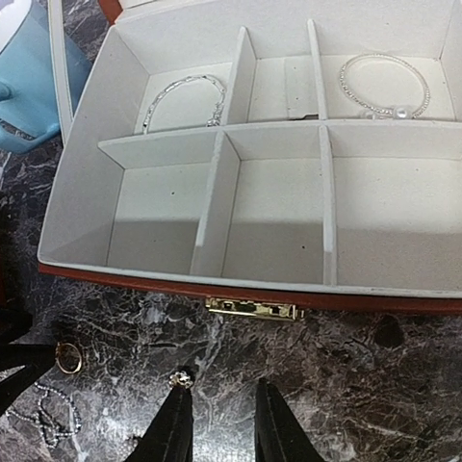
Question: What is the fingertip distance to the box at column 307, row 202?
Answer: 0.117 m.

Question: What is the fingertip distance to the blue mug?
Answer: 0.208 m.

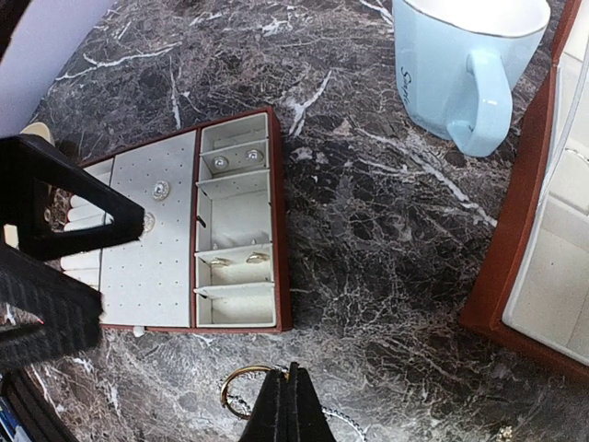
Question: What is the fingertip distance to the blue mug?
Answer: 0.149 m.

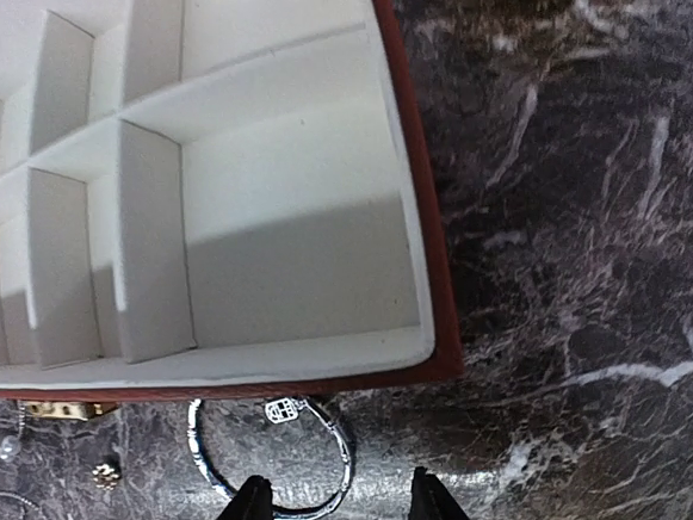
Question: What is the fingertip distance to the cream slotted tray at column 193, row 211?
Answer: 0.107 m.

